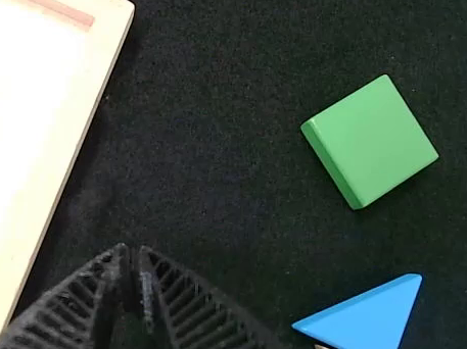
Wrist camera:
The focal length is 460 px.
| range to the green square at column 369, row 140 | 16 cm |
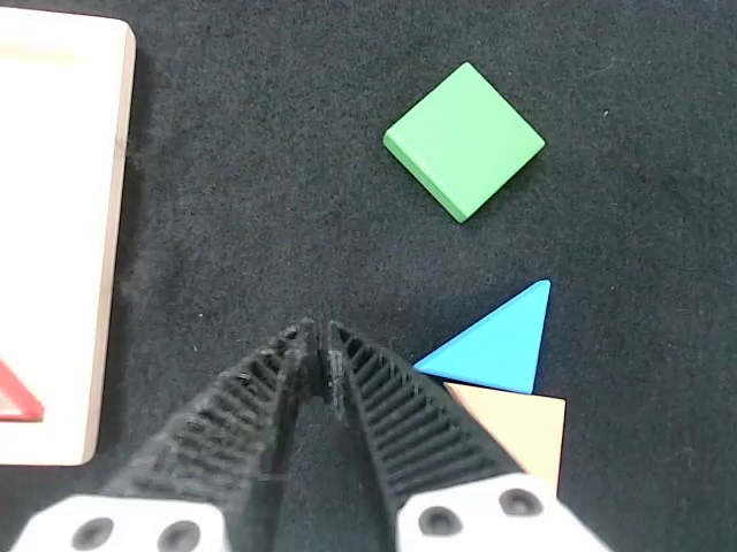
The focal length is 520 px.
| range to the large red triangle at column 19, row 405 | 14 cm |
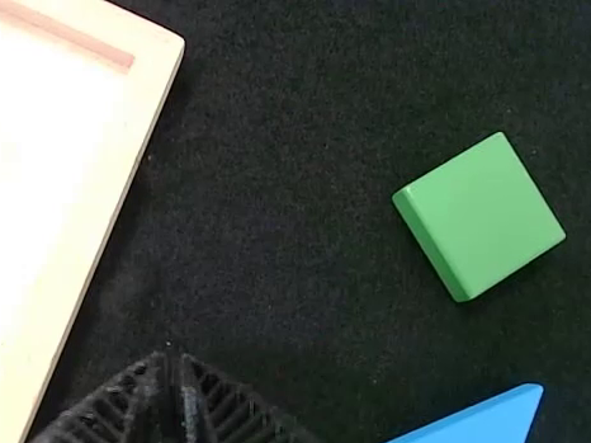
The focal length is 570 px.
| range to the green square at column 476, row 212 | 16 cm |
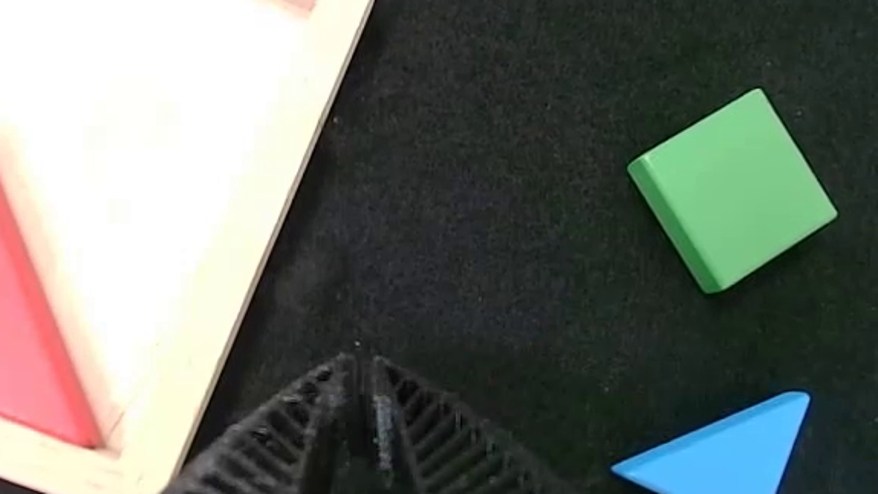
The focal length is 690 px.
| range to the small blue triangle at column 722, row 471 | 15 cm |
